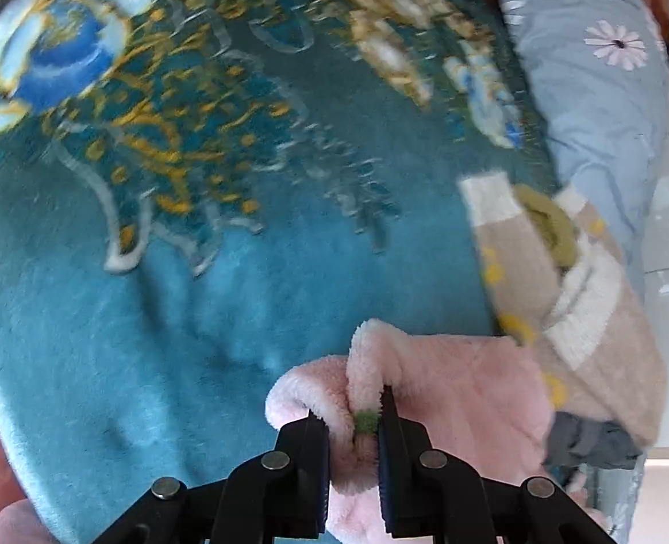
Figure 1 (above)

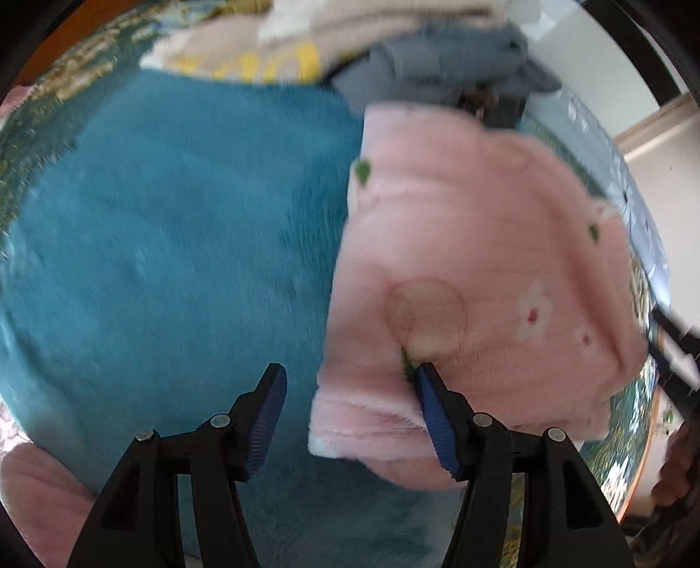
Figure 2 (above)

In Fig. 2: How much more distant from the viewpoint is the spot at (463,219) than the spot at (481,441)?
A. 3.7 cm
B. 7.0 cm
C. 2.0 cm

B.

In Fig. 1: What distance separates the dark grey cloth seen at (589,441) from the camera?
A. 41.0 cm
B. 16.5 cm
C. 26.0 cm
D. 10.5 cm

C.

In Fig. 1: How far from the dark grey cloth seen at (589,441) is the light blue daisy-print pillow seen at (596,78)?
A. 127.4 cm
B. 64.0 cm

B.

